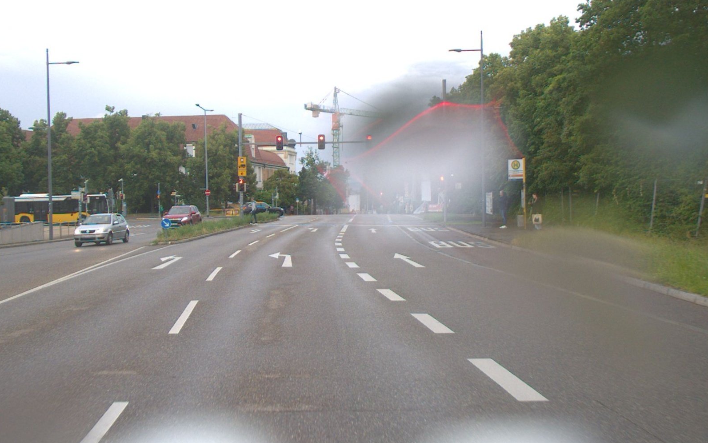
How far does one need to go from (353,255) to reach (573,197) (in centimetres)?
2070

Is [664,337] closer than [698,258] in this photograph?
Yes

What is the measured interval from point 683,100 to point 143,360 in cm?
2396

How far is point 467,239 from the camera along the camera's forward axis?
30458mm

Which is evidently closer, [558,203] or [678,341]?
[678,341]

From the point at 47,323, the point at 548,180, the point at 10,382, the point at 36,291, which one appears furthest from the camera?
the point at 548,180

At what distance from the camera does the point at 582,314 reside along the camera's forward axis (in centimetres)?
1010

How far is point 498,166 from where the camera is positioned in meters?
42.0

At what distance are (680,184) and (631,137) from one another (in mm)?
5784

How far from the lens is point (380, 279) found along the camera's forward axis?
14.3 metres

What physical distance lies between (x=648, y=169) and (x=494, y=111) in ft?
70.4

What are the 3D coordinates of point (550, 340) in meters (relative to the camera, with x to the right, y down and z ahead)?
(2.18, 1.26, 8.05)

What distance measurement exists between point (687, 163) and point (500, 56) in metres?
34.3

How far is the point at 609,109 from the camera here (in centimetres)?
3008

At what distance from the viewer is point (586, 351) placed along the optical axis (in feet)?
24.9

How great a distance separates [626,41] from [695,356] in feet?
99.8

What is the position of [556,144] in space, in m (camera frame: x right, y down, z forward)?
(9.52, -3.46, 33.95)

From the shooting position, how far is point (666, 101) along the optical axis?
2675 cm

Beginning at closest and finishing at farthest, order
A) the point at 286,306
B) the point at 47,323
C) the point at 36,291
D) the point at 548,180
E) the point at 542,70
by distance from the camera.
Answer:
the point at 47,323
the point at 286,306
the point at 36,291
the point at 548,180
the point at 542,70

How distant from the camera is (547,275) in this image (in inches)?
604

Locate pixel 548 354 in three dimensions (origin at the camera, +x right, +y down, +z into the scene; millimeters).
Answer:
(1957, 1278, 7315)

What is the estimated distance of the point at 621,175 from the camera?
2819 cm
